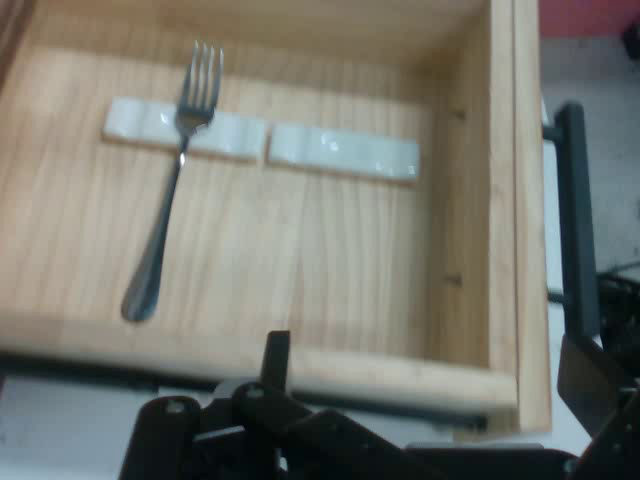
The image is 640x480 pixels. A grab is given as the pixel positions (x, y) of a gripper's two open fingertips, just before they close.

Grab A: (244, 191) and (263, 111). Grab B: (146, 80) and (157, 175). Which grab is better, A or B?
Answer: B

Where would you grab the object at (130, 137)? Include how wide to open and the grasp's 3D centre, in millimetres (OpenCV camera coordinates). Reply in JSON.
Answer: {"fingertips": [[153, 156], [166, 100]], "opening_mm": 52, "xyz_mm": [-122, -84, 460]}

